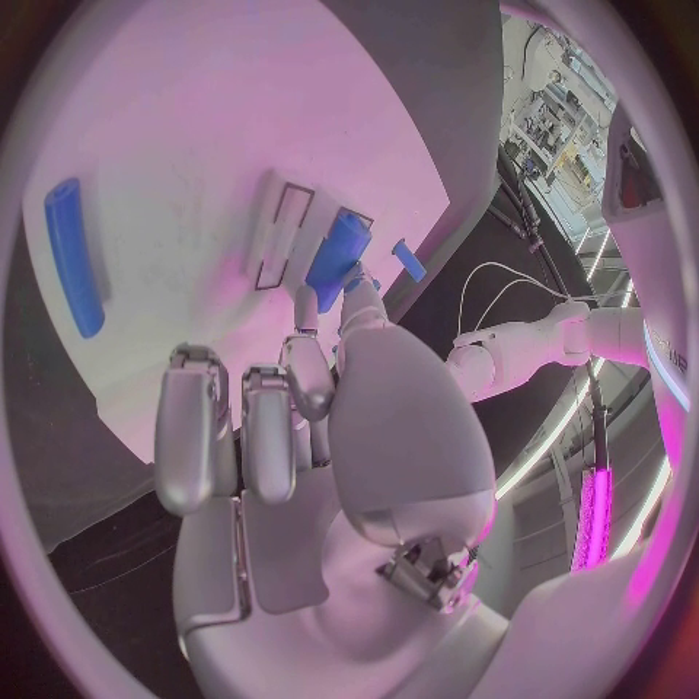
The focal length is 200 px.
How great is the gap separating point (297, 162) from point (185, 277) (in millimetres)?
74

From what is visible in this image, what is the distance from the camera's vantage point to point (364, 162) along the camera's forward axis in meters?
0.107

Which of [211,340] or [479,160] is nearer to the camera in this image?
[211,340]

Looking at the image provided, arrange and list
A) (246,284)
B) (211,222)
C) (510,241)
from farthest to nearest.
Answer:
(510,241) → (246,284) → (211,222)

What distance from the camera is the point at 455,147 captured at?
152mm

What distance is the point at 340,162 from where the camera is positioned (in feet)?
0.317

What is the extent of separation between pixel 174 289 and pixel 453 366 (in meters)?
0.362

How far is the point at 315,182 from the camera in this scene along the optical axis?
0.320ft

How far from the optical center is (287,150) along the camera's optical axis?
7.3 centimetres

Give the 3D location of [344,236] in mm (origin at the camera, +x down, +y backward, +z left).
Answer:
(-54, -112, -1)

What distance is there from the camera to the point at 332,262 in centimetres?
12.2

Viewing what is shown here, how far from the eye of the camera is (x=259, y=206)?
8.6 centimetres

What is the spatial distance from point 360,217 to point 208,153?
9.1cm

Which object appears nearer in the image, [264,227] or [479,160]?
[264,227]

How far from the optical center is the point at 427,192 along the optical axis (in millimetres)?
184

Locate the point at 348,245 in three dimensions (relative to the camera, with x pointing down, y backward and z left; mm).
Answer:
(-51, -116, -4)

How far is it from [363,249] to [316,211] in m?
0.038

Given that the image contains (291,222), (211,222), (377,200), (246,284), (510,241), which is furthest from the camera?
(510,241)

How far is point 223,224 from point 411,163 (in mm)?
150

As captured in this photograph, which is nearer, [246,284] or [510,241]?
[246,284]

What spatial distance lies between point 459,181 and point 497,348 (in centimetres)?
24.3

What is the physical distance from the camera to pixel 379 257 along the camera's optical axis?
21.3 centimetres

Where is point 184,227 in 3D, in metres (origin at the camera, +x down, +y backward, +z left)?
(-0.043, -0.064, 0.070)
